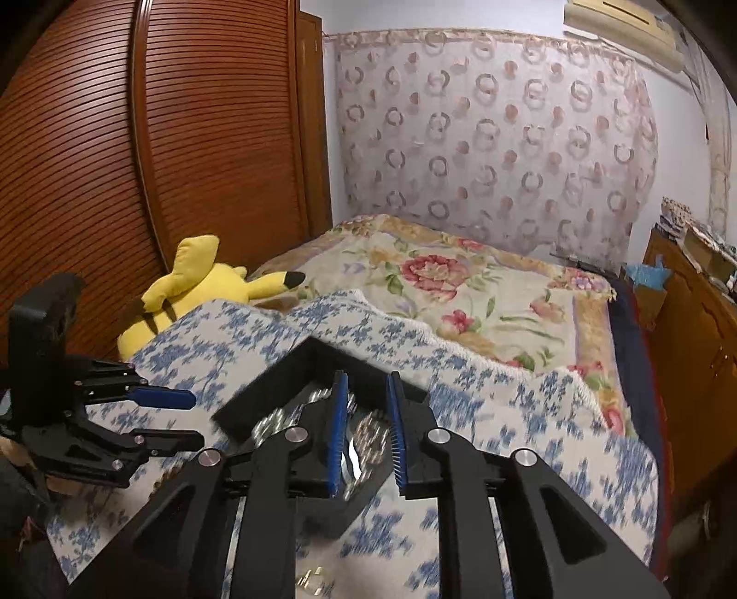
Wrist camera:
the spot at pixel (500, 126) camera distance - 136.9 centimeters
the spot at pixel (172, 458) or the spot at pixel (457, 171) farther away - the spot at pixel (457, 171)
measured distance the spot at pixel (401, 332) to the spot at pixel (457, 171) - 149.2 centimeters
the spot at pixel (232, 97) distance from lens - 71.3 centimeters
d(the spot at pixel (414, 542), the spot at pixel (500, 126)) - 198.2 centimeters
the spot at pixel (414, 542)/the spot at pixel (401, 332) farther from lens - the spot at pixel (401, 332)
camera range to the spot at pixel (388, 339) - 68.9 centimeters
